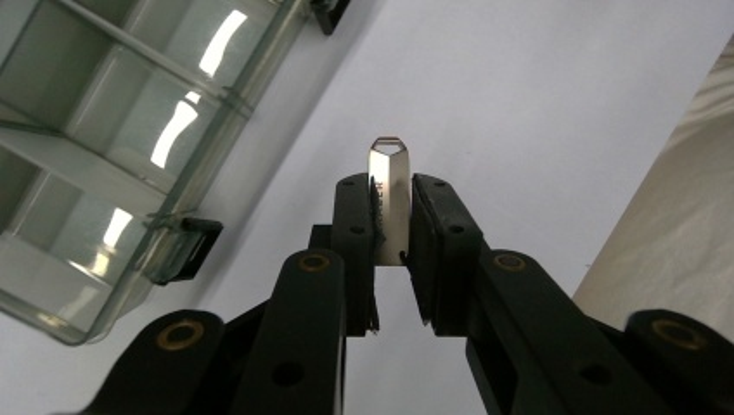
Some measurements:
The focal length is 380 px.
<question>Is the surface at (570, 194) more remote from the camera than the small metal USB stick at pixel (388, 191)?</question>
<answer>yes</answer>
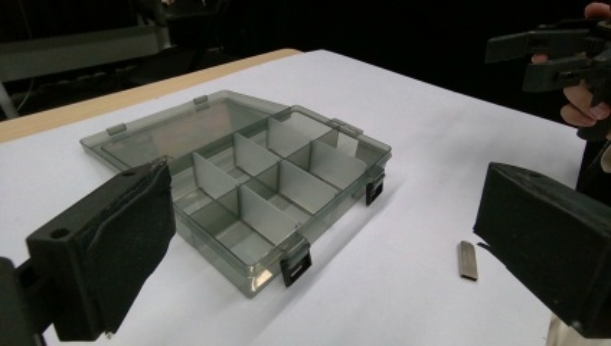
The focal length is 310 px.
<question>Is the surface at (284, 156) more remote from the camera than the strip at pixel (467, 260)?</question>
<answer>yes</answer>
